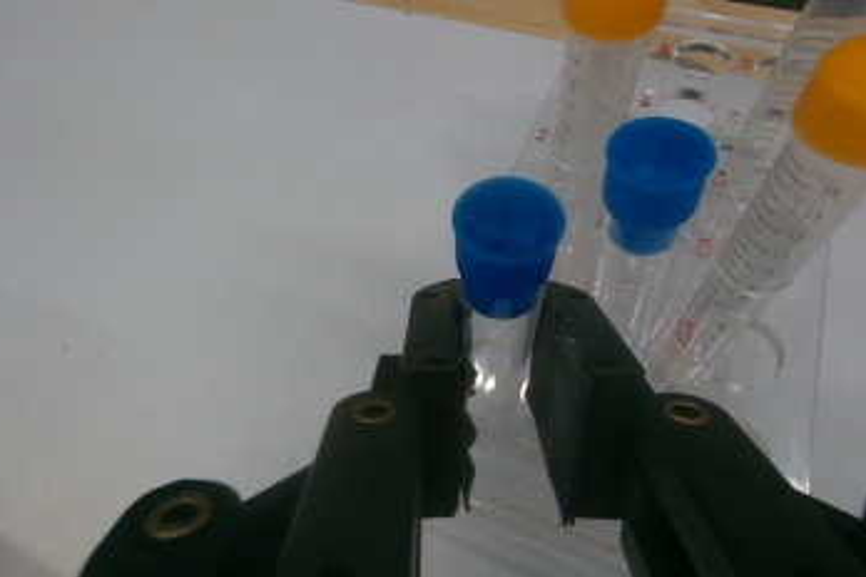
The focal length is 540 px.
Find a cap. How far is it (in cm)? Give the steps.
Location: (508, 220)
Edge pixels: (456, 247), (556, 247)
Size in the image = 556 - 456 = 100 px
Physical size ~ 1.3 cm
Depth = focal length * physical size / size in the image = 540 * 1.3 / 100 = 7.0 cm
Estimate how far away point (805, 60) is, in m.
0.124
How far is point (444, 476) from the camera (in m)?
0.078
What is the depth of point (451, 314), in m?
0.087
